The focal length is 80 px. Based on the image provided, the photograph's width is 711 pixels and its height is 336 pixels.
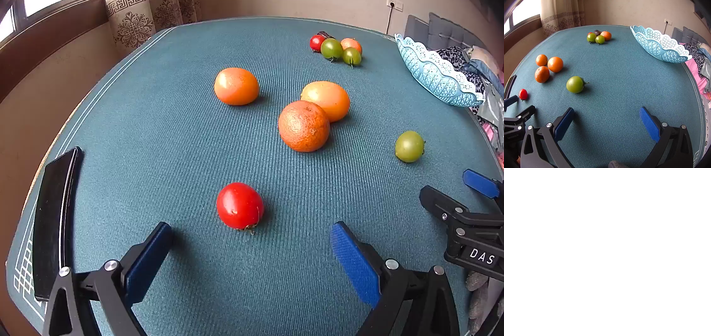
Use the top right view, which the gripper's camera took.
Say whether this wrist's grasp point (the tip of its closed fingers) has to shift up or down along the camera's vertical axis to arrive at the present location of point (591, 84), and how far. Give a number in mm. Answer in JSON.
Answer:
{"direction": "up", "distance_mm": 39}

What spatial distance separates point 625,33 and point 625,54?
0.716 ft

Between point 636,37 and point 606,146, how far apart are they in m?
0.24

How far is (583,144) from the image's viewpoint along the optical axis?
8.3cm

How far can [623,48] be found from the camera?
0.22 meters

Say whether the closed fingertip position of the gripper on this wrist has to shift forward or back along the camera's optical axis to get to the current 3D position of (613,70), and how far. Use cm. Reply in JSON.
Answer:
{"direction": "forward", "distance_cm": 3.1}

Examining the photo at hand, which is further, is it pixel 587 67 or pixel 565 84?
pixel 587 67

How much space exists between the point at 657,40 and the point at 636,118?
313 millimetres

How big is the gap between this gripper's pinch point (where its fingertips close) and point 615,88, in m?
0.04

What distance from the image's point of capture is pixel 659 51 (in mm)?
134

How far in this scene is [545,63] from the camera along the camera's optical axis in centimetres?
18.0

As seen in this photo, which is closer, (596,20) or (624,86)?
(624,86)

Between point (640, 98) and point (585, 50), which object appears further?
point (585, 50)

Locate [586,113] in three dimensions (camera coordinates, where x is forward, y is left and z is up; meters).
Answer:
(0.110, 0.030, -0.042)

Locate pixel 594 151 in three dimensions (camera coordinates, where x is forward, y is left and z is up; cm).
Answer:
(7.7, 1.6, -8.7)

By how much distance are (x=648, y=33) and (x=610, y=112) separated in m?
0.32

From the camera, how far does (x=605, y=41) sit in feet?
0.80

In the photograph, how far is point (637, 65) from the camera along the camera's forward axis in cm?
16.9

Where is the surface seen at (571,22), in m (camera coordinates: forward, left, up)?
(0.691, 0.450, 0.797)

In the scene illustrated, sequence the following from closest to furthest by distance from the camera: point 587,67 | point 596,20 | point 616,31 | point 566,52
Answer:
point 587,67
point 566,52
point 616,31
point 596,20

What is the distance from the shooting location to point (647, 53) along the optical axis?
20.2 centimetres

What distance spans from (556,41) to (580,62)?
25.2 centimetres

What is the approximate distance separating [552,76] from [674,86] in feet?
0.92

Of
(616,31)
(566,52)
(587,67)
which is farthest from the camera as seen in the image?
(616,31)

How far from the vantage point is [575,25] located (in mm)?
827

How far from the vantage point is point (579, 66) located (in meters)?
0.17

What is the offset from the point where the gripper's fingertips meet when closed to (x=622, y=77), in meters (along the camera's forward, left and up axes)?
(0.020, -0.029, 0.052)
